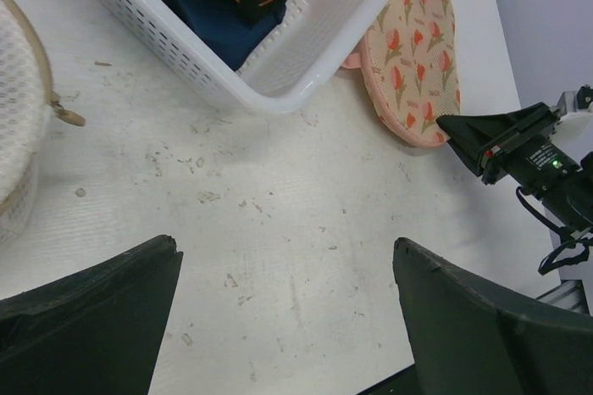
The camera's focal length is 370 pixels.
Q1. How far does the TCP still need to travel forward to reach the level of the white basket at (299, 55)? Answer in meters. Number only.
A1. 0.233

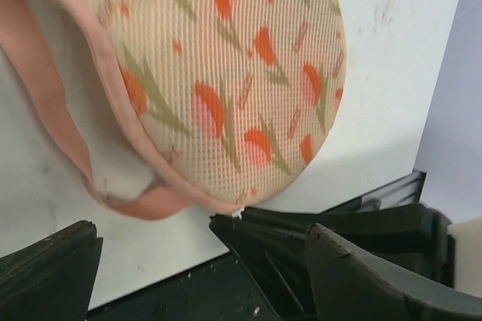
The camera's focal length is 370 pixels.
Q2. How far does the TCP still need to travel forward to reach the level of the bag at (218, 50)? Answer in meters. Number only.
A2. 0.095

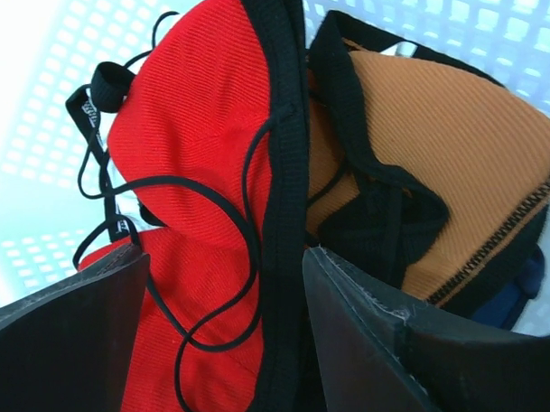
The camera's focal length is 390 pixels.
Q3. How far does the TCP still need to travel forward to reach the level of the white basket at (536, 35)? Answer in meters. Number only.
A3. 0.052

